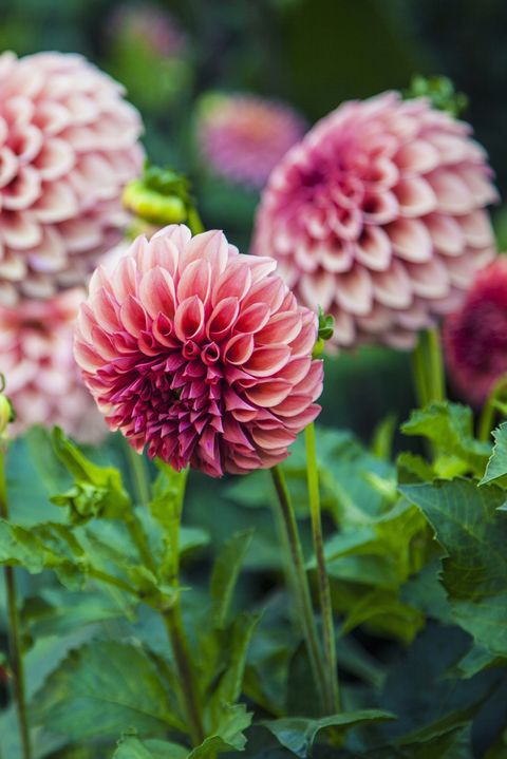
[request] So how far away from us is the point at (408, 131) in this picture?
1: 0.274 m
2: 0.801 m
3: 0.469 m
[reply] 2
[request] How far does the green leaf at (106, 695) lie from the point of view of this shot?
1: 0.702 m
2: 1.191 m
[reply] 1
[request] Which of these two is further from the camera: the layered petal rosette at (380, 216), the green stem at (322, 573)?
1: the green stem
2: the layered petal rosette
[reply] 2
